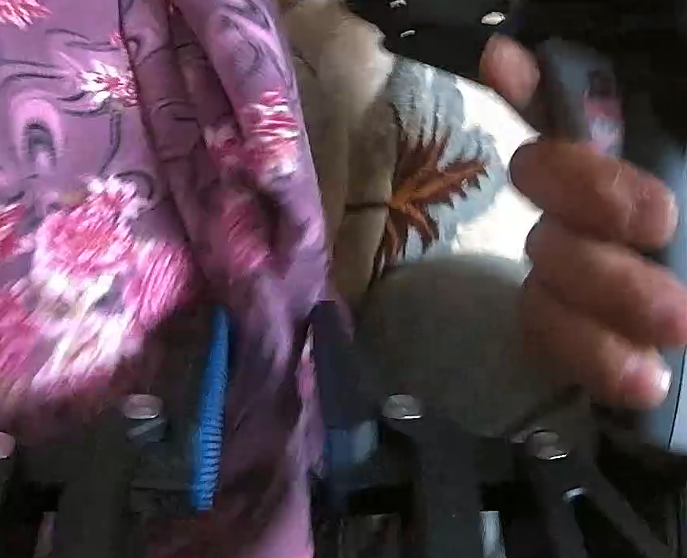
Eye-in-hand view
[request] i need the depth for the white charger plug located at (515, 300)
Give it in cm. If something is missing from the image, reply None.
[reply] None
